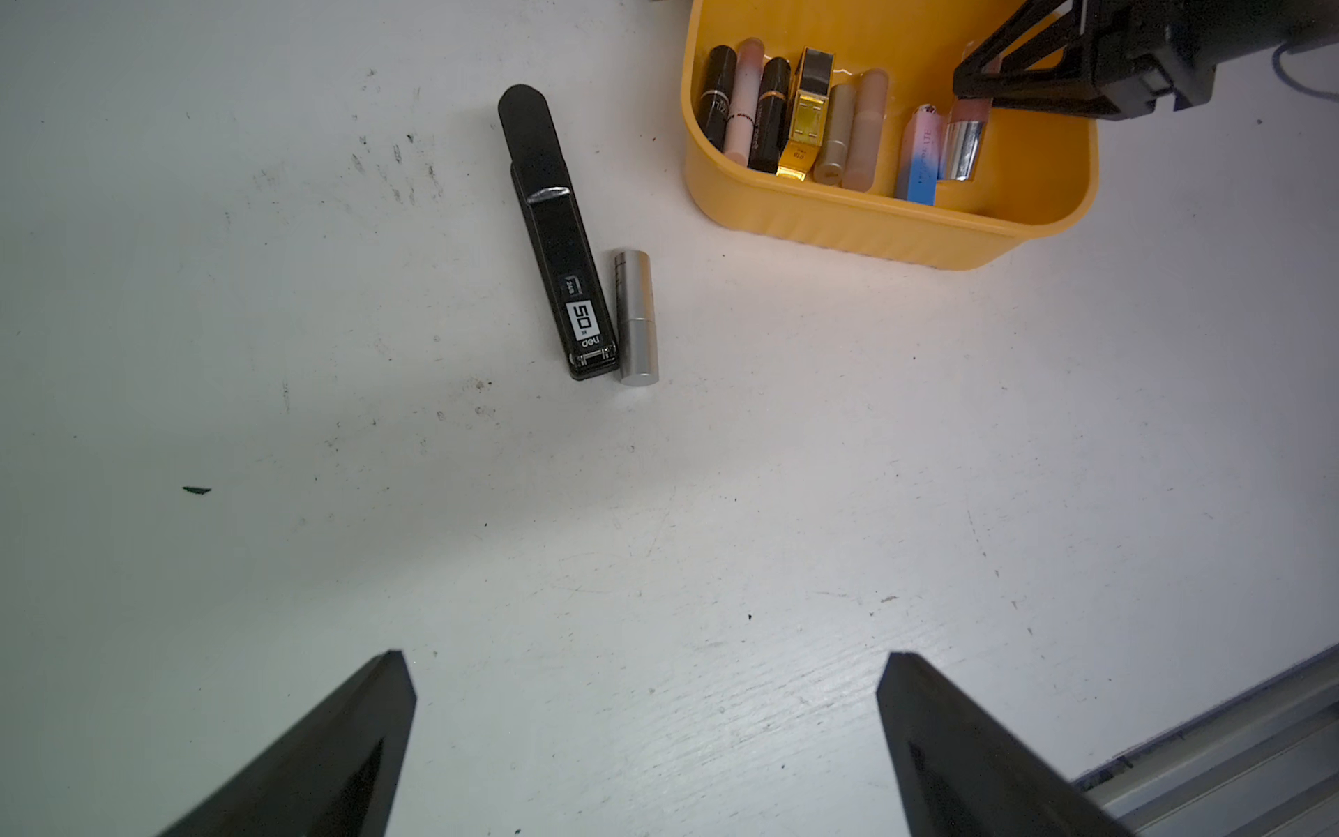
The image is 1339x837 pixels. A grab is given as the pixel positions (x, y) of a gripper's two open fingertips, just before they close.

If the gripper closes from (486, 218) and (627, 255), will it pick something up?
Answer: Yes

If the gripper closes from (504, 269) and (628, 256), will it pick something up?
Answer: Yes

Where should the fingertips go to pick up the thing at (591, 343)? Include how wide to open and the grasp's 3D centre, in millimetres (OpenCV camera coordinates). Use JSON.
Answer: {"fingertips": [[524, 265], [604, 246]], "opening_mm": 47, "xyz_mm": [-56, -86, 274]}

